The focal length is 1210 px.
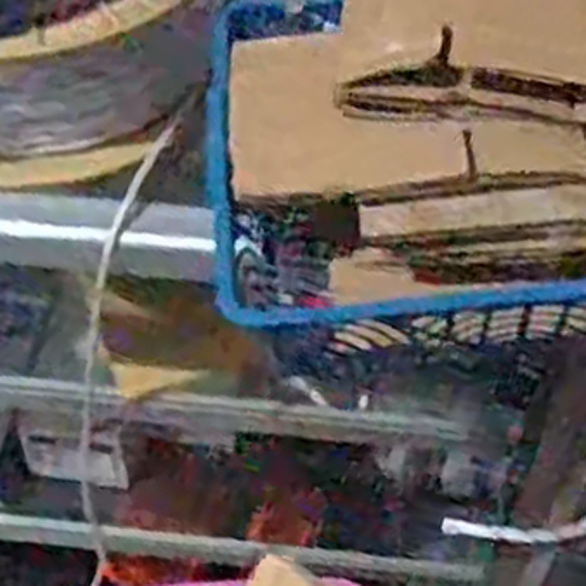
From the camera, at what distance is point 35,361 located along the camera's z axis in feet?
3.700

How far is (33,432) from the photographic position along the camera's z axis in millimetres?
1068

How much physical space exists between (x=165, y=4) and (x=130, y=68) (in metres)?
0.070

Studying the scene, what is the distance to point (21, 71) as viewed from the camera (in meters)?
0.718

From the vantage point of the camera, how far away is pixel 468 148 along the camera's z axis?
603 mm

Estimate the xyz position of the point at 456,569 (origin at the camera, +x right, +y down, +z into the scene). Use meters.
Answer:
(0.140, 0.236, 1.031)

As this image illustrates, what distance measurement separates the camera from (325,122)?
626 mm

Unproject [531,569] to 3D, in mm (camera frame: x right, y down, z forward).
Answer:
(196, 227, 993)

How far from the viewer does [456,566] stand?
1.031 metres

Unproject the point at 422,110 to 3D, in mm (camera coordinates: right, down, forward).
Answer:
(65, -92, 612)

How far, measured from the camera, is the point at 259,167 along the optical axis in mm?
614

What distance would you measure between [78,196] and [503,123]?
28.6 cm

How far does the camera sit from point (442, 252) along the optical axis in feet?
2.029

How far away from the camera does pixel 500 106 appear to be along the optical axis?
0.604 m
